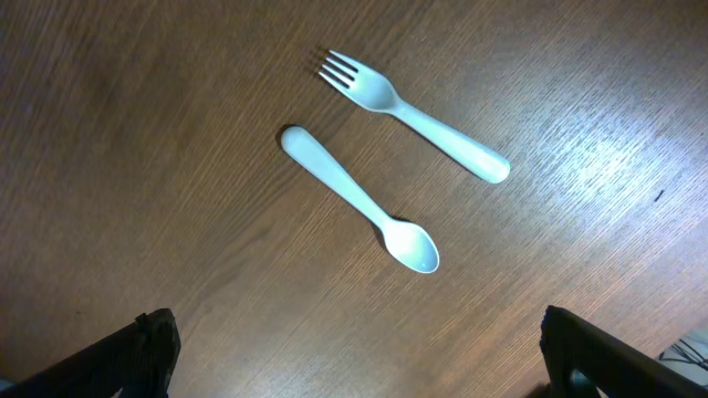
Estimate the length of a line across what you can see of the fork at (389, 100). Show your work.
Physical span ≈ 15.9 cm
Opposite edges: (324, 62), (508, 172)
Span in the image = √((508 - 324)² + (172 - 62)²) = 214 px
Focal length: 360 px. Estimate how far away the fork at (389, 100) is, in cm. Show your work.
Depth = focal length × physical span / span in the image = 360 × 15.9 / 214 = 26.7 cm
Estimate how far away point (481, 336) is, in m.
0.333
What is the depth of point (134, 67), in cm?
25.0
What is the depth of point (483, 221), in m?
0.294
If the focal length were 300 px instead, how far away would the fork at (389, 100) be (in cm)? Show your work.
Depth = focal length × physical span / span in the image = 300 × 15.9 / 214 = 22.3 cm
